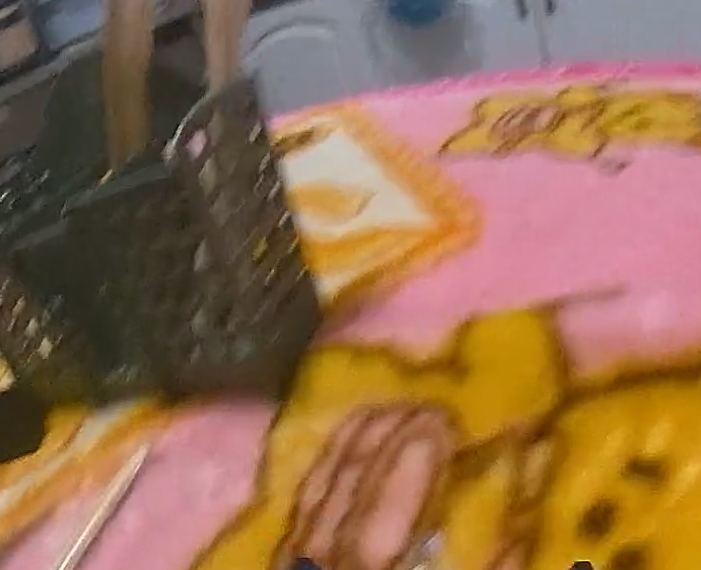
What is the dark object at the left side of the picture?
A dark basket with holes
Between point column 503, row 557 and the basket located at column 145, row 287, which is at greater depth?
The basket located at column 145, row 287.
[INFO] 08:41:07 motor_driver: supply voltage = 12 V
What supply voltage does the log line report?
12 V
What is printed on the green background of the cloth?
The background is pink, not green; it has yellow cartoon figures
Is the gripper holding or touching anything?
No gripper can be clearly made out, so it isn't possible to tell whether it is holding anything.
